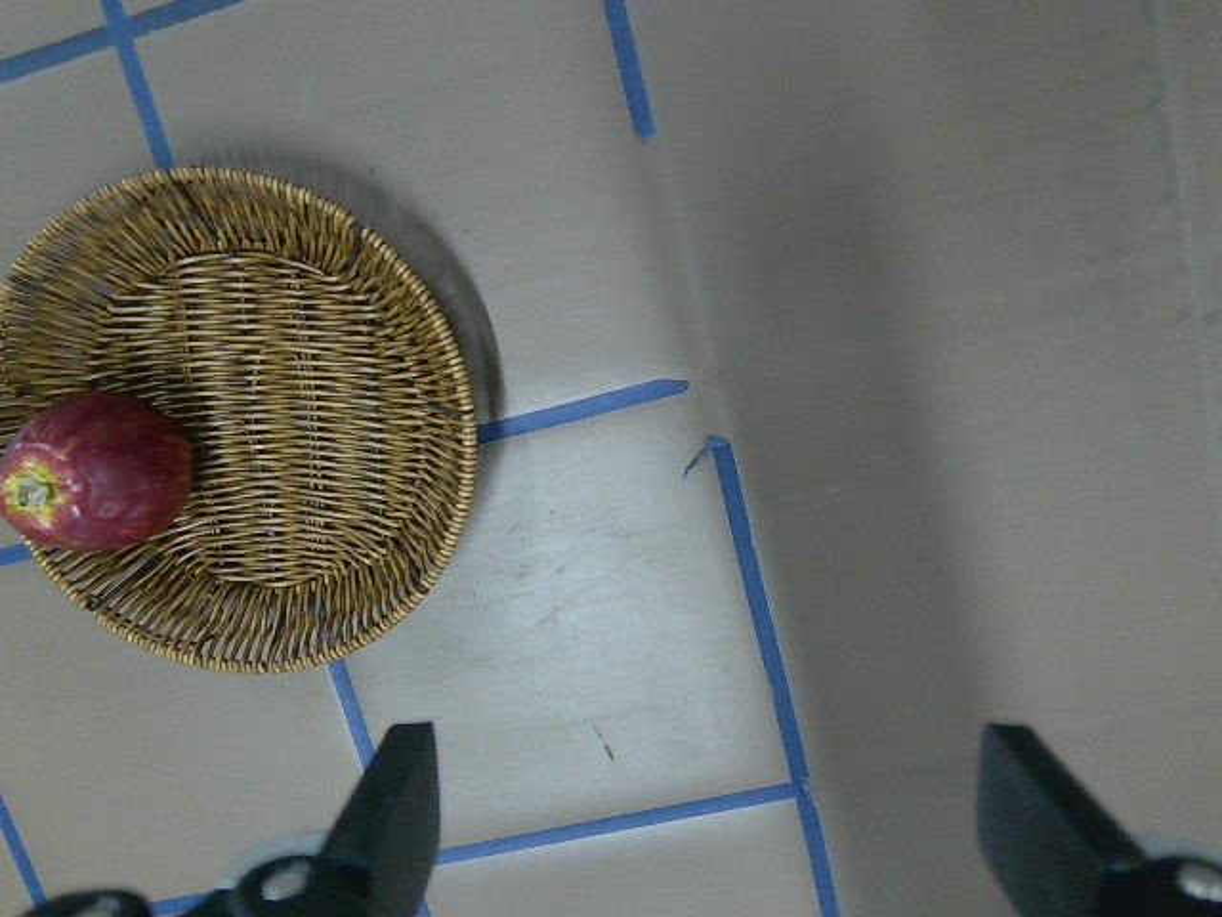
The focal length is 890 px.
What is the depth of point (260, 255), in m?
0.45
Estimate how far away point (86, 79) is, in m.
0.44
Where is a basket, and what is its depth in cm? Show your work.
Location: (289, 383)
Endpoints: (238, 170), (238, 671)
Size in pixels = 671 − 170 = 501 px
Physical size ≈ 25.3 cm
Depth = focal length × physical size ÷ size in pixels = 890 × 25.3 ÷ 501 = 44.9 cm
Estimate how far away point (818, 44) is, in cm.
41.6
